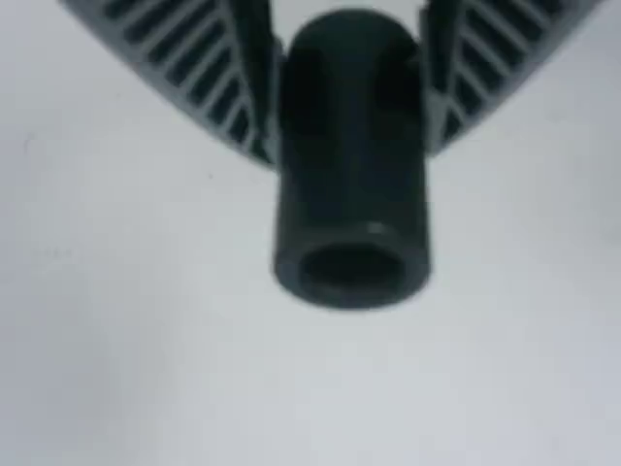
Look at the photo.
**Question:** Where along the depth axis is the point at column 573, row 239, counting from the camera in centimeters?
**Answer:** 26.0

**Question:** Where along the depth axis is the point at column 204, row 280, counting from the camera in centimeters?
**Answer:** 25.2

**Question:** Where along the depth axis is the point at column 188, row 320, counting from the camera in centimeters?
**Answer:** 26.0

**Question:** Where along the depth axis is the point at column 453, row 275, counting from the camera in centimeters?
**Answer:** 26.2

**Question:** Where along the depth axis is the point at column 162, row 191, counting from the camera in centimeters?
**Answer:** 23.1

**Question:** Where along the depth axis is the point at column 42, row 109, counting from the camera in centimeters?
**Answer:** 21.1

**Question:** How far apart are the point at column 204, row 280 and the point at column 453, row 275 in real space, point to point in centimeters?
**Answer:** 14.6

